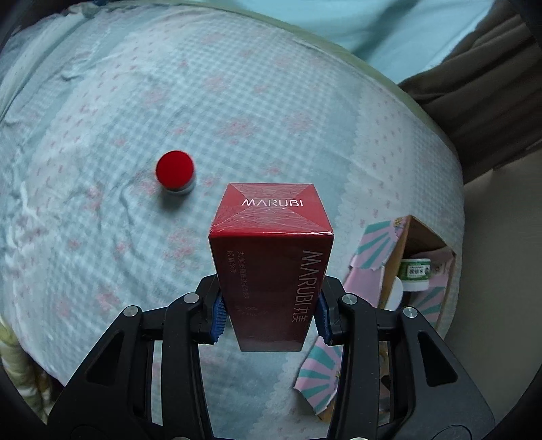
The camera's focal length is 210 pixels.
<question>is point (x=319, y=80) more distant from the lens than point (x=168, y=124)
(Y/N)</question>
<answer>Y</answer>
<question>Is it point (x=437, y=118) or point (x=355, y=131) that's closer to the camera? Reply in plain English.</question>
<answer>Should be point (x=355, y=131).</answer>
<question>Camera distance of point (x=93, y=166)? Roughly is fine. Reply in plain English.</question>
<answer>Maybe 25 centimeters.</answer>
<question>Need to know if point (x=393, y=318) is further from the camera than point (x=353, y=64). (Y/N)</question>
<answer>N</answer>
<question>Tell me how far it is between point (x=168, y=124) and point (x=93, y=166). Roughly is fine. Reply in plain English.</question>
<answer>15 centimeters or so.</answer>
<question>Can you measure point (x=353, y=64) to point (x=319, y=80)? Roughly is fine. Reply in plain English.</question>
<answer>Around 16 centimeters.</answer>
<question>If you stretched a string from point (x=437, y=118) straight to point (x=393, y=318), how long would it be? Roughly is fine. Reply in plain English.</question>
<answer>It's about 80 centimeters.</answer>
